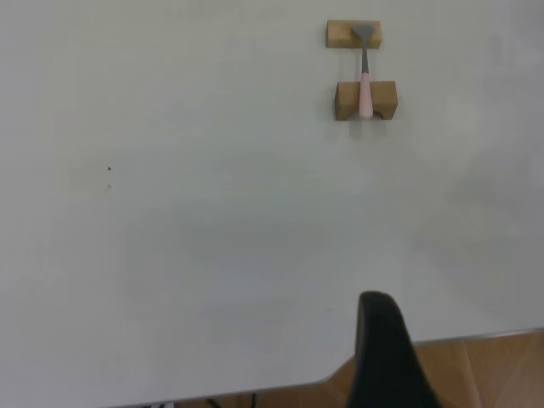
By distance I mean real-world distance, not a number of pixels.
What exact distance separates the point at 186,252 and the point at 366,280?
17.7 cm

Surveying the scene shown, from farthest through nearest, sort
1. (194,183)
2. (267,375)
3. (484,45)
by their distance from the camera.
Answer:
(484,45) → (194,183) → (267,375)

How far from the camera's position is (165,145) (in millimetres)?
564

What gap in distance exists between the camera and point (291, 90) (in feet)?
1.96

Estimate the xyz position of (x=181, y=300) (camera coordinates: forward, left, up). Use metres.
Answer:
(0.492, 0.091, -0.085)

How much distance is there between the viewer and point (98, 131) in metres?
0.57

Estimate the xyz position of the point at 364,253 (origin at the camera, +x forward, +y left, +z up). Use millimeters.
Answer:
(511, -85, -43)

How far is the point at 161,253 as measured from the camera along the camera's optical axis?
512 millimetres

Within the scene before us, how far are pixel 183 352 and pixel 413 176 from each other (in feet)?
0.95

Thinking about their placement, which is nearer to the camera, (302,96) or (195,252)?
(195,252)

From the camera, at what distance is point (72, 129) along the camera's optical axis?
0.57 m

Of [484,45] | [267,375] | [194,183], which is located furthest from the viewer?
[484,45]

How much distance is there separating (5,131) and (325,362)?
0.42 meters

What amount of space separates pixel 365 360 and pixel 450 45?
60.5cm

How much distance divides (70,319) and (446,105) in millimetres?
450

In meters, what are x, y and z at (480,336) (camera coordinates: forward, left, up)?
(0.478, -0.184, -0.115)

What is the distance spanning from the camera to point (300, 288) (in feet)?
1.63

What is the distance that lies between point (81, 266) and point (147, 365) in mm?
118

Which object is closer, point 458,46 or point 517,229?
point 517,229

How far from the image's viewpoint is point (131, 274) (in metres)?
0.50

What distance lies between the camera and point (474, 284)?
0.50m

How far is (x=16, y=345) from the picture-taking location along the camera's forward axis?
0.47 m

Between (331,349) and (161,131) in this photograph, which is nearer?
(331,349)
